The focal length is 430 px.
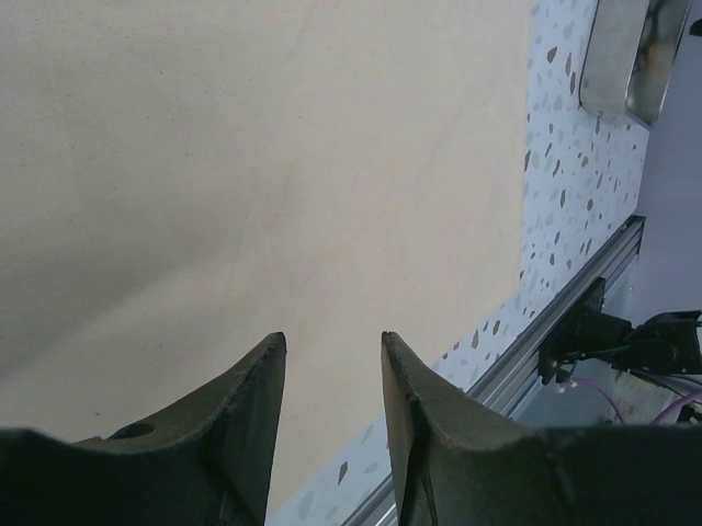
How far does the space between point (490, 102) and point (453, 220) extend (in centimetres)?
9.2

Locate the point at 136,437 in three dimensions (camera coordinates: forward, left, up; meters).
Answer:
(0.064, 0.034, -0.026)

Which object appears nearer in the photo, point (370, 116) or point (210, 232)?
point (210, 232)

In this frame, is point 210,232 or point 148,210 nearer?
point 148,210

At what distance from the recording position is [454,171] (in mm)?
304

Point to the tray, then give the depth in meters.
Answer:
[620, 56], 0.396 meters

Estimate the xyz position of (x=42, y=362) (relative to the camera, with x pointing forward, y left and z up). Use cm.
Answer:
(15.1, 11.3, -3.4)

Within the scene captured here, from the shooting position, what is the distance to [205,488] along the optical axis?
0.063m

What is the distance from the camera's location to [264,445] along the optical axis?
4.15 inches

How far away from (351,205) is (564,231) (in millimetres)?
357

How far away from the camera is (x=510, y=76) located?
32.4 cm

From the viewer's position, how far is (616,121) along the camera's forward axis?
1.750 ft

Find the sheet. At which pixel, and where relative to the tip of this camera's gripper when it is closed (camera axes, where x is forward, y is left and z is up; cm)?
[221, 164], offset (3.1, 5.0, 6.7)

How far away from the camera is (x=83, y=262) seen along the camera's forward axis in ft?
0.499

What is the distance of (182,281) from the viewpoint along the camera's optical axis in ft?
0.593

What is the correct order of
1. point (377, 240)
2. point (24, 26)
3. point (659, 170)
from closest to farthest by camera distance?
1. point (24, 26)
2. point (377, 240)
3. point (659, 170)

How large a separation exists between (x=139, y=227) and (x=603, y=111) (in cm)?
45.1

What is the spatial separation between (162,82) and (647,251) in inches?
33.74

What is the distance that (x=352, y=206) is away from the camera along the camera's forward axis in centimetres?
24.1
